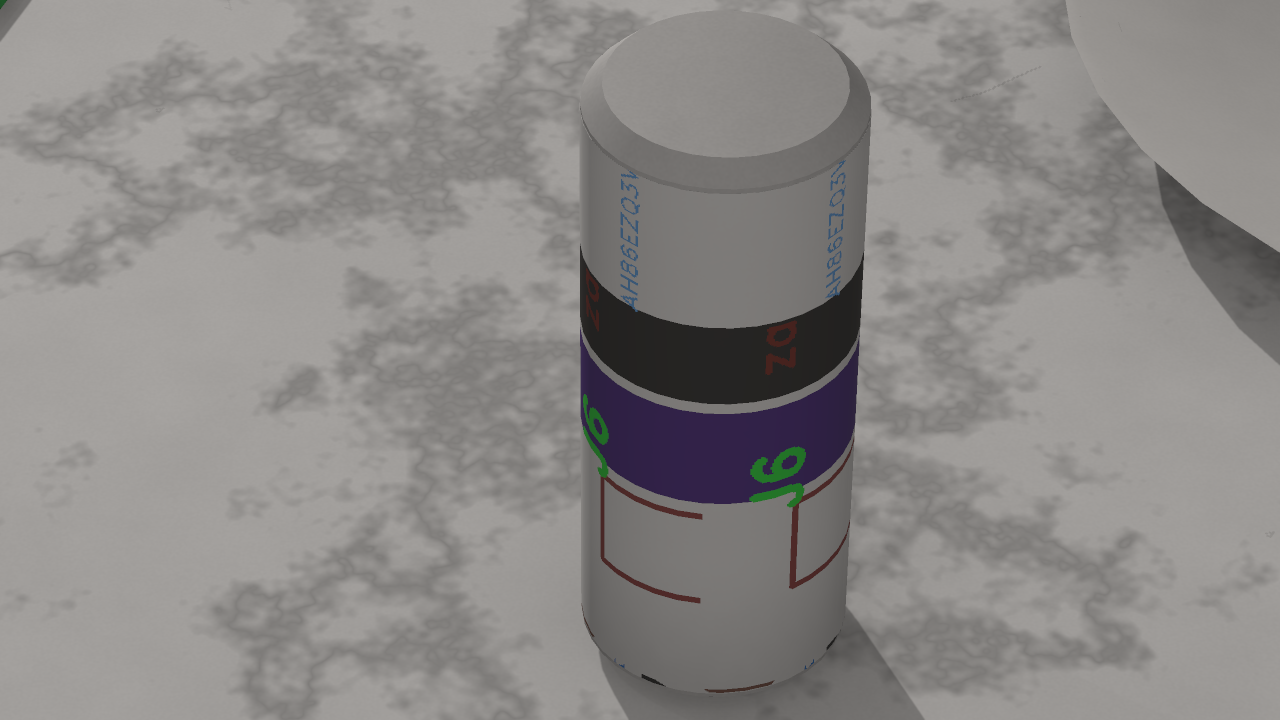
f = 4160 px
pixel <618, 553> depth value: 0.803 m
farther from lens, pixel <887, 229> or the can at <719, 347>: pixel <887, 229>
measured depth of pixel <661, 192>: 0.739 m
Euclidean pixel <813, 169>–the can at <719, 347>: 0.041 m
camera range to pixel <633, 154>: 0.740 m
distance camera to pixel <813, 169>: 0.739 m
pixel <514, 545> z distance from camera: 0.855 m
pixel <612, 437> distance from viewpoint: 0.785 m
